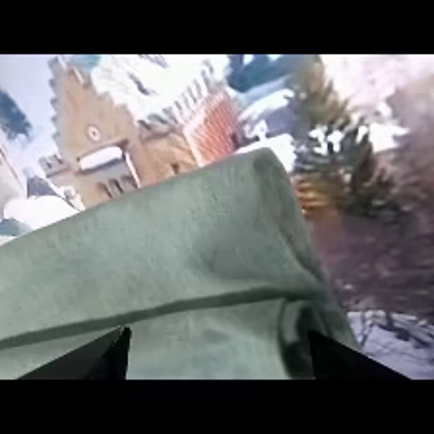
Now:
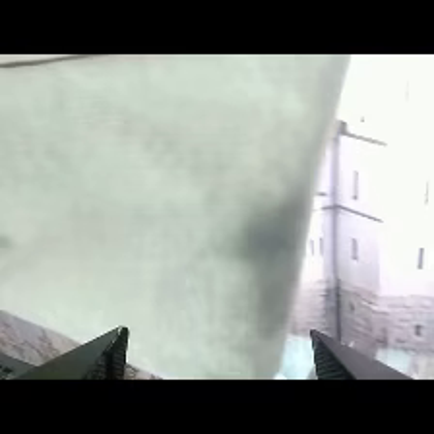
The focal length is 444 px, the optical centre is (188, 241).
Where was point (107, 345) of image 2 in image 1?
on the gripper
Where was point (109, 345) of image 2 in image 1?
on the gripper
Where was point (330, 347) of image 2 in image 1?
on the gripper
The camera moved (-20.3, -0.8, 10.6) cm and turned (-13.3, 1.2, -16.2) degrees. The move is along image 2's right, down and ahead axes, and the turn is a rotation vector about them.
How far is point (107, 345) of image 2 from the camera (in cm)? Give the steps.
Match in image 1: it moves with the camera, so can't triangulate
Depth ≈ 16.9 cm
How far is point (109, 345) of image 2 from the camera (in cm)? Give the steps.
Match in image 1: it moves with the camera, so can't triangulate
Depth ≈ 17.1 cm
